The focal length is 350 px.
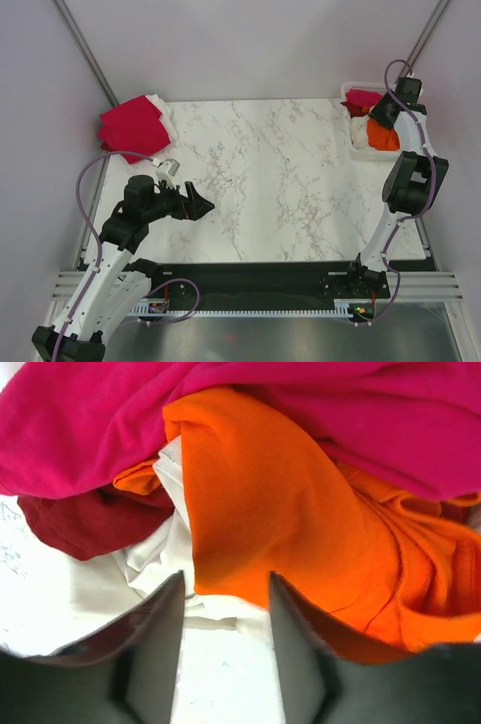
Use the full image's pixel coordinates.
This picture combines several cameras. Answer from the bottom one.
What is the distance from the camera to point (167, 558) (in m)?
0.173

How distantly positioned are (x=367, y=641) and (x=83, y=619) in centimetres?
15.7

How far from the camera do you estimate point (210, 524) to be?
0.136m

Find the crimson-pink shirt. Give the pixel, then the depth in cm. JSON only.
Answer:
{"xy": [304, 380], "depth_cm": 14.0}

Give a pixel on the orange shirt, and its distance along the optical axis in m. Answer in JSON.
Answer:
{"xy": [304, 515], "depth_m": 0.147}

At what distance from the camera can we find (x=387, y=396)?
0.467 ft

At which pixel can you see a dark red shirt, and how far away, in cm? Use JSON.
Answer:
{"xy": [79, 524], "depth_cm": 17.7}

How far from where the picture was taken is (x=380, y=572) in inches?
6.44

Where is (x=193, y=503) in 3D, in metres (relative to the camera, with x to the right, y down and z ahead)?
(-0.018, -0.015, 0.134)

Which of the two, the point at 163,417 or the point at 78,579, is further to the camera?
the point at 78,579

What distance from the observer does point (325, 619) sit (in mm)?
96

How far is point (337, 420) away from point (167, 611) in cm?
10.4

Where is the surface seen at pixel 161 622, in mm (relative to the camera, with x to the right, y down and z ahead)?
(-22, 22, 97)

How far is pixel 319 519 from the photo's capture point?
149 mm

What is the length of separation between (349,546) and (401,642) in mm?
70

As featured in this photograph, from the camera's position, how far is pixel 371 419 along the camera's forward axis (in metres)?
0.144

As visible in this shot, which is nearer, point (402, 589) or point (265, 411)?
point (265, 411)

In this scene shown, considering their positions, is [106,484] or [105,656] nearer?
[105,656]

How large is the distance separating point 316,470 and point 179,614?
0.260ft

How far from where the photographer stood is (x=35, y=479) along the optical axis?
0.535 feet
